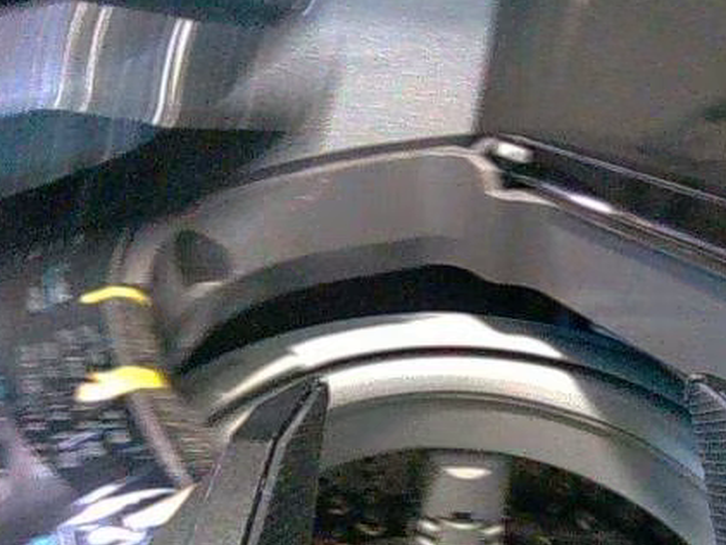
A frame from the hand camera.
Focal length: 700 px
point (692,345) z distance from camera: 37.5 centimeters
farther of point (26,399) and point (211,297): Point (211,297)
point (669,140) or point (431,156) nearer camera: Point (669,140)
camera range to point (49,473): 19.7 centimeters
point (314,278) distance from lens: 50.3 centimeters
